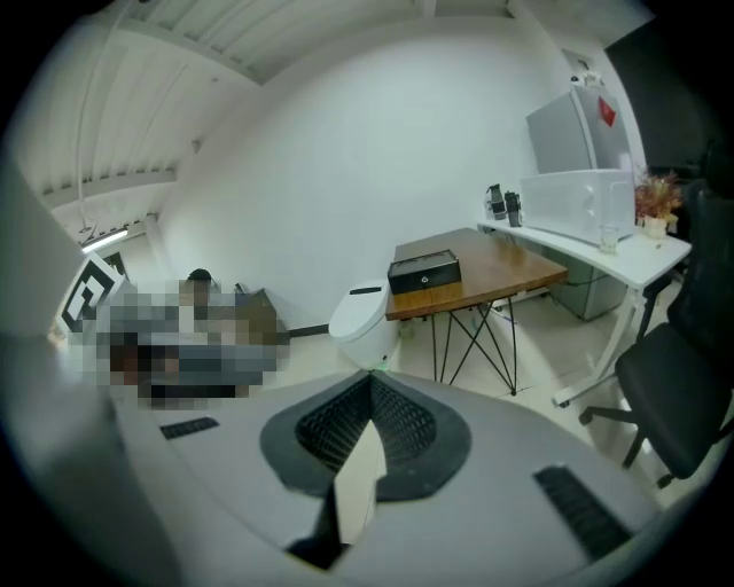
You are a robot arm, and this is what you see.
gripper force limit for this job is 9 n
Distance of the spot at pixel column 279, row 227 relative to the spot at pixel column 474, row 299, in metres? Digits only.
1.69
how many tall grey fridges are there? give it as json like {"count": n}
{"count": 1}
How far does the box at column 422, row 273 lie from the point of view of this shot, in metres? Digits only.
0.56
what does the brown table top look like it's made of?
wood, by the look of it
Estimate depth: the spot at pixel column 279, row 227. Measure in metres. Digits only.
1.50
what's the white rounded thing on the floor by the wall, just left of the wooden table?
it's a white toilet with its lid closed.
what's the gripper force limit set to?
9 n
